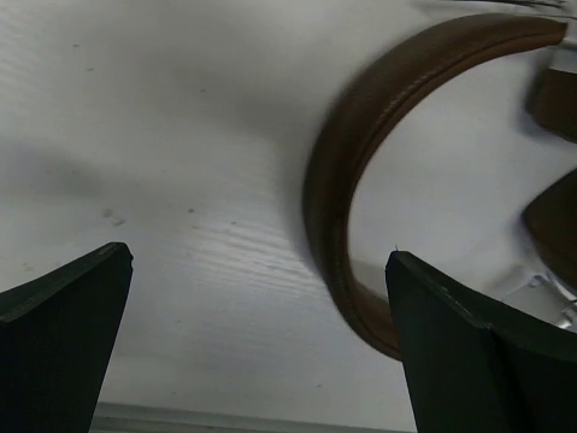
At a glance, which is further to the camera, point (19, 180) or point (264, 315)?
point (264, 315)

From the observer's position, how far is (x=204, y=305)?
0.196 m

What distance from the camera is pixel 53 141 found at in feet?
0.496

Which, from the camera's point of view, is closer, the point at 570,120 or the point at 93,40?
the point at 93,40

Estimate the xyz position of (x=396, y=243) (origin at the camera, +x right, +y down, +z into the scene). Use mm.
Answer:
(49, 12, 216)

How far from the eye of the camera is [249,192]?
0.596 feet

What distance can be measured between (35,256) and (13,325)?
0.290 feet

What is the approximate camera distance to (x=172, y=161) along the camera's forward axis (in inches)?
6.56

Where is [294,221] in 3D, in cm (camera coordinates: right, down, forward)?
(0.2, 0.2, 19.3)

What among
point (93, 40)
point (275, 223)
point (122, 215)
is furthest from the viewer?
point (275, 223)

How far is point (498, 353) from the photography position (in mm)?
77

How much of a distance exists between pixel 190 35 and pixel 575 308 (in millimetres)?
218

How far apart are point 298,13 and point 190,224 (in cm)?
8.5

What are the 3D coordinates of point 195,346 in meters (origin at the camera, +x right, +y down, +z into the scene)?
(-0.040, 0.056, 0.203)

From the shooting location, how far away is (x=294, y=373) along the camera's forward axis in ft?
0.746

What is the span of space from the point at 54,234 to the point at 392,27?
143mm

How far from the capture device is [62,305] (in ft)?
0.342

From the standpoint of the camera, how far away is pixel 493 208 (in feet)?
0.744

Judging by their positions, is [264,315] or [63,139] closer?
[63,139]

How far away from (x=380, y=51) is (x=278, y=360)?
5.55 inches

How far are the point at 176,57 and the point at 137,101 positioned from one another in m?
0.020

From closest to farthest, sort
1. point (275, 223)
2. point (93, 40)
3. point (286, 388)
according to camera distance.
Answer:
1. point (93, 40)
2. point (275, 223)
3. point (286, 388)

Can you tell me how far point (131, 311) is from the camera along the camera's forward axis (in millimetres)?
186
